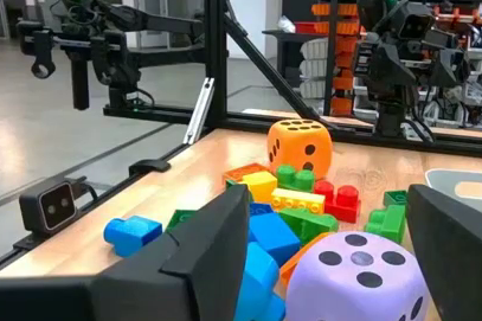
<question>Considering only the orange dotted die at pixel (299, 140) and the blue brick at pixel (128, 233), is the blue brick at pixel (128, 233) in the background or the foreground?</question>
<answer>the foreground</answer>
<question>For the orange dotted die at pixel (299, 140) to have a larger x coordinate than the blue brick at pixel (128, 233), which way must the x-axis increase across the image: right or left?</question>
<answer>right</answer>
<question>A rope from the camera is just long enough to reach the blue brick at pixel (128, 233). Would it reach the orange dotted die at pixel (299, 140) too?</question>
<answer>no</answer>
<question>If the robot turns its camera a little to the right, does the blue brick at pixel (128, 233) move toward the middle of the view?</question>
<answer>no</answer>
